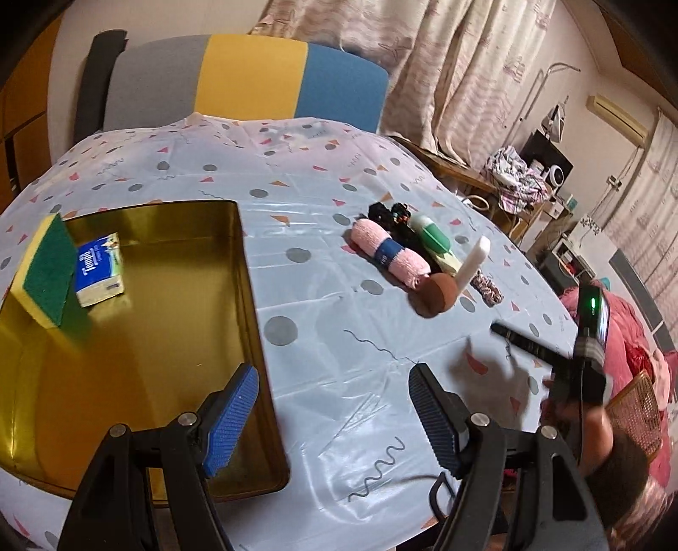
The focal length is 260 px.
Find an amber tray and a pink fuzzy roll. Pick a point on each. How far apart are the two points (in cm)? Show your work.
Amber tray: at (140, 358), depth ~ 17.1 cm
Pink fuzzy roll: at (403, 262), depth ~ 32.4 cm
Gap across the image ~ 27.0 cm
Depth gap = 32.4 - 17.1 = 15.3 cm
Total distance = sqrt(gap across the image**2 + depth gap**2) = sqrt(27.0**2 + 15.3**2) = 31.0 cm
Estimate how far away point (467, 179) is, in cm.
100.6
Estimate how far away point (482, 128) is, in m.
1.122
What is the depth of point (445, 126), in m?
1.029
